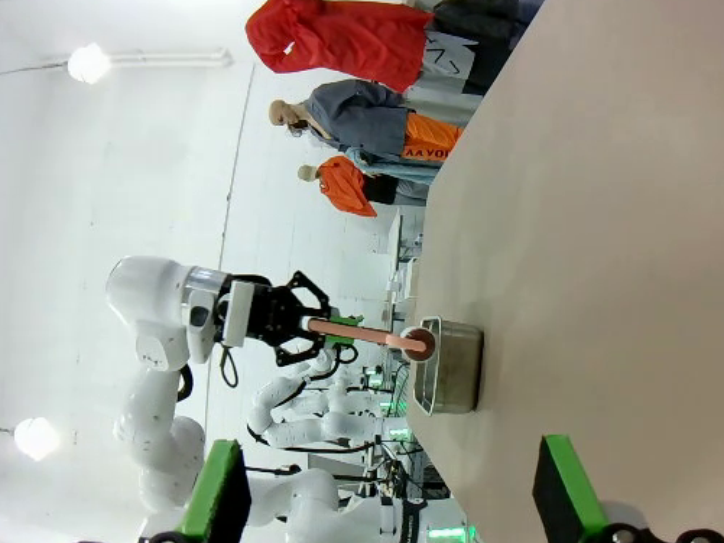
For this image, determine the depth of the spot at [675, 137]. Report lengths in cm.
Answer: 25.7 cm
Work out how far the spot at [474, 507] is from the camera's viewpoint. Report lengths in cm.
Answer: 55.4 cm
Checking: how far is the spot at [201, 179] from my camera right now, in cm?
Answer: 476.9 cm
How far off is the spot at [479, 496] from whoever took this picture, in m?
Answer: 0.545 m
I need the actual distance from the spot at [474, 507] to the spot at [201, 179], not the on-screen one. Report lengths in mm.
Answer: 4668 mm
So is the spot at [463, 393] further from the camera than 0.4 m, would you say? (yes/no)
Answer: yes
